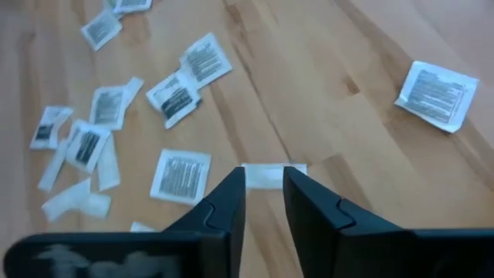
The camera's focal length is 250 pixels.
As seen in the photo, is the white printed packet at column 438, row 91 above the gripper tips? Yes
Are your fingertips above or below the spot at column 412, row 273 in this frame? Above
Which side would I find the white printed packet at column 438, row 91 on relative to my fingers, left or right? right
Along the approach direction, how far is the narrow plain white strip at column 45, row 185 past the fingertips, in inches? 6
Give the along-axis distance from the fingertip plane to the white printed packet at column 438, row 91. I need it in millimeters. 119
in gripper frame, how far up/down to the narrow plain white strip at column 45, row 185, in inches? down 4
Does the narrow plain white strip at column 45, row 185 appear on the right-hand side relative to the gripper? No
